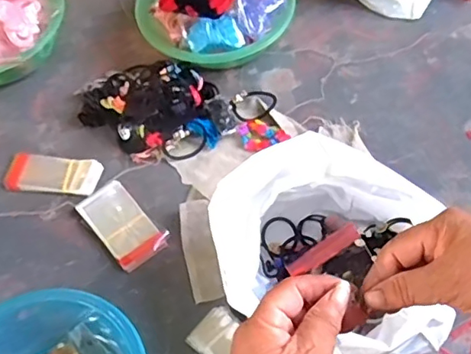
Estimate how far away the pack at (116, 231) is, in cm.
71.2
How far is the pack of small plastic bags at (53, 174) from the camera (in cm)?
74.8
